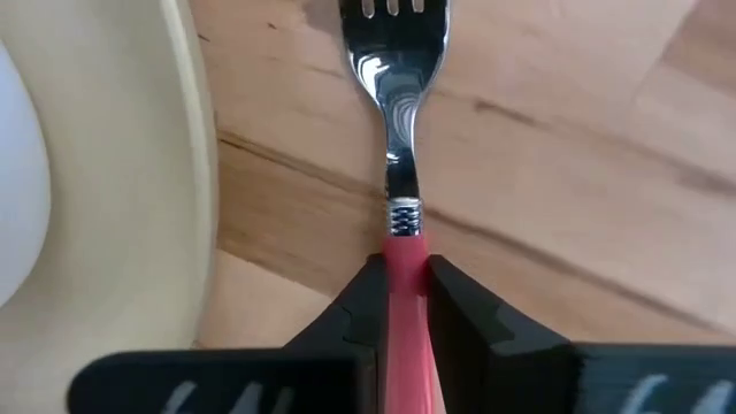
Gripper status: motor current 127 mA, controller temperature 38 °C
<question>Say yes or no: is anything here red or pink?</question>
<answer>Yes</answer>
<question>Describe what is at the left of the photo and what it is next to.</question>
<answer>A cream dish is on the wooden surface, to the left of the fork.</answer>
<question>The fork at (397, 115) is how far from the camera in meters? Number only.</question>
<answer>0.101</answer>
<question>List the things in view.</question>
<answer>Fork, cream dish, white rounded object, black gripper, wooden surface</answer>
<question>How far into the scene is pixel (618, 61), counting from the camera in meters? Number only.</question>
<answer>0.098</answer>
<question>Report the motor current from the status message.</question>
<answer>127 mA</answer>
<question>How far is pixel (66, 101) from me, looking through this camera in meters? Number only.</question>
<answer>0.108</answer>
